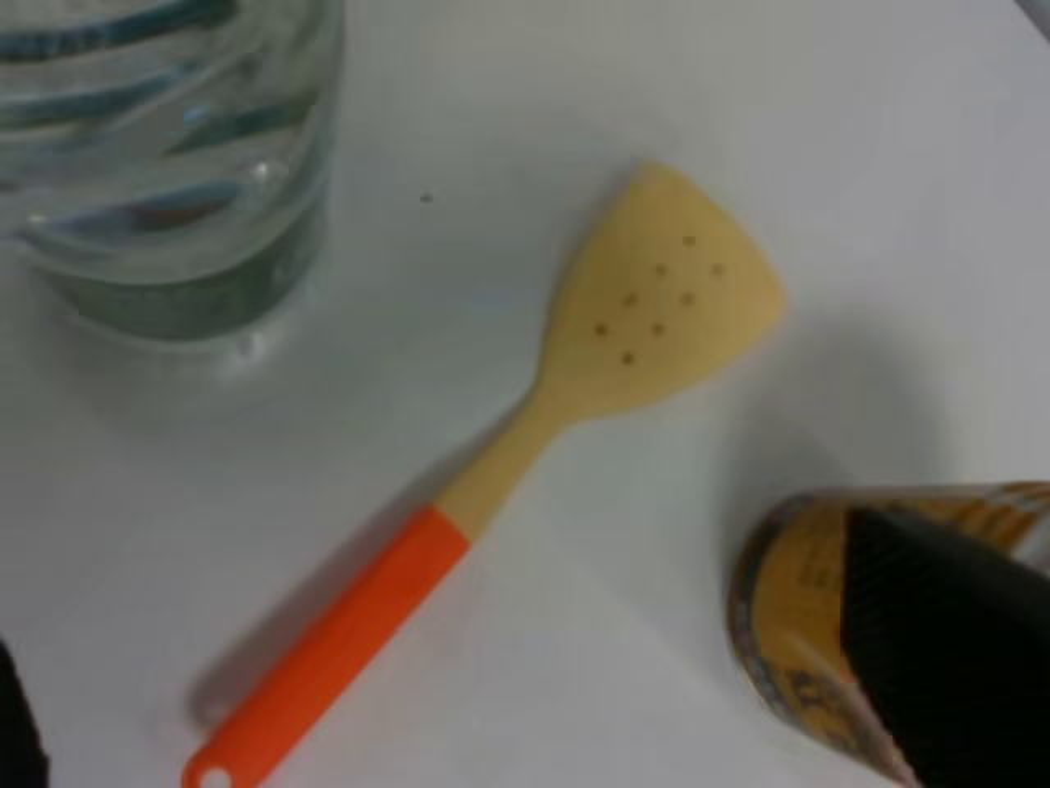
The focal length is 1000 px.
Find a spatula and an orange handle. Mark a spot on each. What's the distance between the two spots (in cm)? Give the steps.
Spatula: pixel (668, 296), depth ≈ 21.9 cm
Orange handle: pixel (348, 636), depth ≈ 19.3 cm
Offset across the image ≈ 9.4 cm
Depth offset = 21.9 − 19.3 = 2.6 cm
Straight-line distance = √(offset across the image² + depth offset²) = √(9.4² + 2.6²) = 9.8 cm
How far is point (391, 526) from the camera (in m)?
0.199
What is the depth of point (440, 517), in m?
0.200
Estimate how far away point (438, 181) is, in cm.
21.1
